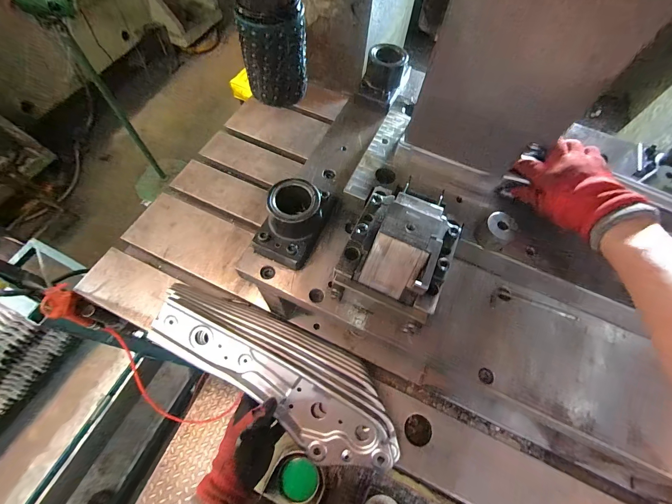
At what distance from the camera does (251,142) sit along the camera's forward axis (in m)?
0.84

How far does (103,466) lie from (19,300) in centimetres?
100.2

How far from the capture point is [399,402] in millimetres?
558

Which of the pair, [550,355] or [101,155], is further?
[101,155]

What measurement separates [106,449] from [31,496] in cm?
48.2

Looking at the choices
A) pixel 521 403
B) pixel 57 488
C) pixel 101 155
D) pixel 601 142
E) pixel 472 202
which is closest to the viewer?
pixel 521 403

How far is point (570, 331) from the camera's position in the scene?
0.40 meters

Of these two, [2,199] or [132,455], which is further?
[2,199]

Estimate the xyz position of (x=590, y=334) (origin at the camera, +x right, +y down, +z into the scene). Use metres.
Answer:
(0.337, 0.109, 0.394)

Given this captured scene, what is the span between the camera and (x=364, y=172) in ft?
1.47

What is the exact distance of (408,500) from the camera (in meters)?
0.51

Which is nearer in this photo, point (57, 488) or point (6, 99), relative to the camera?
point (57, 488)

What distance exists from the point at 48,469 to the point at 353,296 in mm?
1061

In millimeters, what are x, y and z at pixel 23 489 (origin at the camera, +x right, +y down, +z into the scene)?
(-821, 623, 782)

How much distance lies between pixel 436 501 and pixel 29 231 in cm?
260.7

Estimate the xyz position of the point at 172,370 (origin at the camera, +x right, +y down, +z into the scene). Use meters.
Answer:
(-0.759, 0.551, 1.379)

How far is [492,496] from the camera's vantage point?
521 mm

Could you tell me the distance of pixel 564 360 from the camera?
0.39m

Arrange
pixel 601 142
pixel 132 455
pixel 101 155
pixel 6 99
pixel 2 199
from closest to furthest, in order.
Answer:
pixel 601 142 < pixel 132 455 < pixel 6 99 < pixel 2 199 < pixel 101 155

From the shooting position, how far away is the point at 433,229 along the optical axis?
352mm

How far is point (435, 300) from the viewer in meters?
0.35

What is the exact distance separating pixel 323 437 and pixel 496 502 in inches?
13.16

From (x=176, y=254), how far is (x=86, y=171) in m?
2.21
